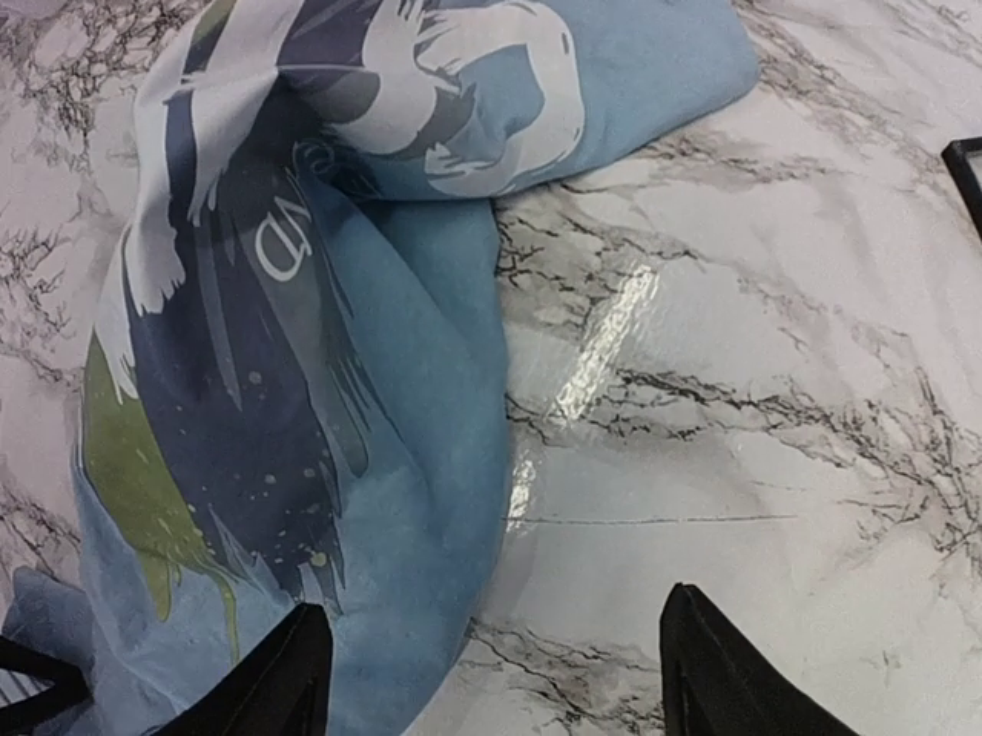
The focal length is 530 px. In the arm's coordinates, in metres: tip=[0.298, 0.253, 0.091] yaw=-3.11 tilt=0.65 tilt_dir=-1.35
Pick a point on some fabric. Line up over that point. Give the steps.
Fabric: pixel (295, 433)
Where the gripper would land: (514, 559)
Offset right in the picture ≈ -0.048 m
Offset up in the picture ≈ 0.041 m
Picture right, in the arm's axes = (cos(yaw), sin(yaw)) = (cos(-3.11), sin(-3.11)) = (-1.000, -0.032)
Picture up, in the arm's axes = (-sin(yaw), cos(yaw)) = (0.032, -1.000)
Move = offset right × picture right + offset up × picture up = -0.048 × (-1.000, -0.032) + 0.041 × (0.032, -1.000) = (0.049, -0.039) m
Target = tip + move = (0.298, 0.253) + (0.049, -0.039) = (0.347, 0.214) m
Distance to move = √(0.049² + (-0.039)²) = 0.063 m
Already lined up (within 0.02 m)? 0.063 ≥ 0.02, so no
